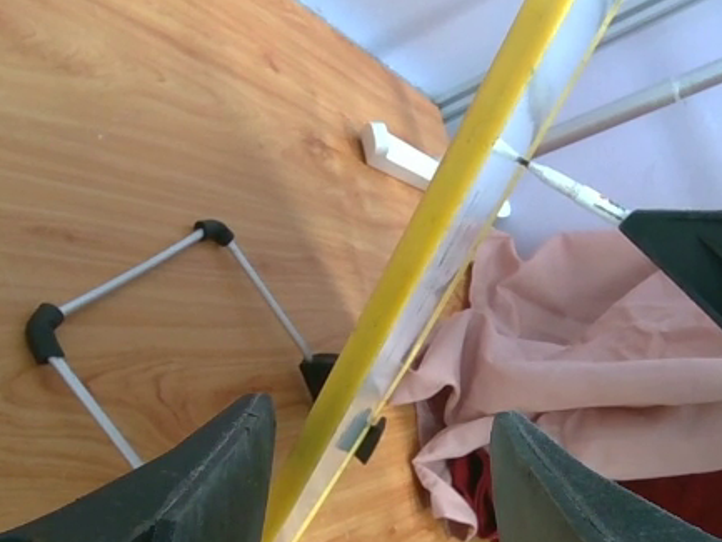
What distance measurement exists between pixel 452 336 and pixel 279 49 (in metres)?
0.259

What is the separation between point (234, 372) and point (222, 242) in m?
0.077

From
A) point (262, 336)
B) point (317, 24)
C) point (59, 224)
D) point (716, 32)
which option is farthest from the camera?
point (716, 32)

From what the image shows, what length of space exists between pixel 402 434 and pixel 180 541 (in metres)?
0.454

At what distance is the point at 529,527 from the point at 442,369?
1.380ft

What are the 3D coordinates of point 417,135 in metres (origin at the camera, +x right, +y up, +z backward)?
(0.063, 0.148, -0.810)

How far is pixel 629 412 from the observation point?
0.493m

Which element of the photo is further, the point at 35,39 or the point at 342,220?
the point at 342,220

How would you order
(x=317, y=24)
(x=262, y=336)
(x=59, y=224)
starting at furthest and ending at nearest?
1. (x=317, y=24)
2. (x=262, y=336)
3. (x=59, y=224)

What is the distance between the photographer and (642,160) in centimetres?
86.5

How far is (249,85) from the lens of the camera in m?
0.513

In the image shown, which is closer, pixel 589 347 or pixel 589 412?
pixel 589 412

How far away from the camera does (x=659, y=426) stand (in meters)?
0.480

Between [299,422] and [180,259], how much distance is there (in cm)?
11.7

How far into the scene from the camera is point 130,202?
362 millimetres

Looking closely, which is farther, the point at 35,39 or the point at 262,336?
the point at 262,336

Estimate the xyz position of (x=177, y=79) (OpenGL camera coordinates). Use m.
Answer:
(-0.108, 0.112, -0.438)

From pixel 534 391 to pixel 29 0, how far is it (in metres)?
0.383

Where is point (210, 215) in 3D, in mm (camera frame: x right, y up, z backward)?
(-85, 31, -417)

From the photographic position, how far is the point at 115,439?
0.973 feet

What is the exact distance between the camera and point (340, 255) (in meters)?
0.541

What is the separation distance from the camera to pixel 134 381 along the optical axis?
1.055 feet

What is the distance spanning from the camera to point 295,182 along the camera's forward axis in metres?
0.521
